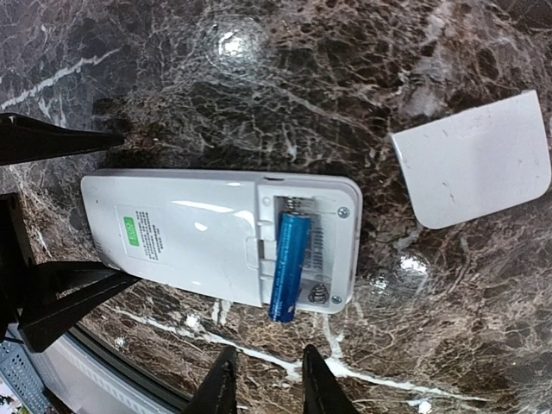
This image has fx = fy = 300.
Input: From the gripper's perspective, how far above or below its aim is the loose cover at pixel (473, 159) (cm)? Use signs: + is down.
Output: -6.8
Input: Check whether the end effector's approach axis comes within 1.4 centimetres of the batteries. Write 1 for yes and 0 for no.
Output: 0
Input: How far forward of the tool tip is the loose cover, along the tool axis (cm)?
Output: 1.4
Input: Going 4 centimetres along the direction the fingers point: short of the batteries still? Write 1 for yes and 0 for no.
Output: 0
